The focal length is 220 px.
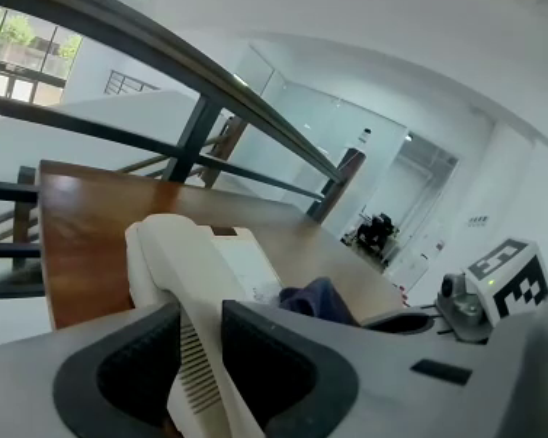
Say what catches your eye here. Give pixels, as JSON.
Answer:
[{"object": "white handset", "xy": [169, 262]}]

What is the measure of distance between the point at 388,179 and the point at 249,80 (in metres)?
3.343

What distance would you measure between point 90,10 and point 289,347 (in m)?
0.455

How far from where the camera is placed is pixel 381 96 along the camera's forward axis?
3603 mm

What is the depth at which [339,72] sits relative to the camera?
3635mm

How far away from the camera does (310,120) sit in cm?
440.7

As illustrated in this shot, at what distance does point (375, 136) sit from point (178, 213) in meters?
4.420

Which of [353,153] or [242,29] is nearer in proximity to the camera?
[353,153]

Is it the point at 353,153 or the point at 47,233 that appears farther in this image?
the point at 353,153

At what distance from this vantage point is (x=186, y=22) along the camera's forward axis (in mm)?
3188

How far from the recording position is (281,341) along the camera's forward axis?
0.080 m

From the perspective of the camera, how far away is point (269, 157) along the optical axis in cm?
432.0

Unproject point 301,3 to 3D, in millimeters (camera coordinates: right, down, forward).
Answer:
(589, -2760, 2228)

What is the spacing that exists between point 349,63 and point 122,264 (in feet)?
14.376

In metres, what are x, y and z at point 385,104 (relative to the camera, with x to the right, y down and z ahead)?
(2.106, -1.956, 3.690)

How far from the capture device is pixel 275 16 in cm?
241.1

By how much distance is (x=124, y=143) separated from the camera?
380 millimetres

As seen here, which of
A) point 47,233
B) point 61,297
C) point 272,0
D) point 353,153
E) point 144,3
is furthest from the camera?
point 144,3
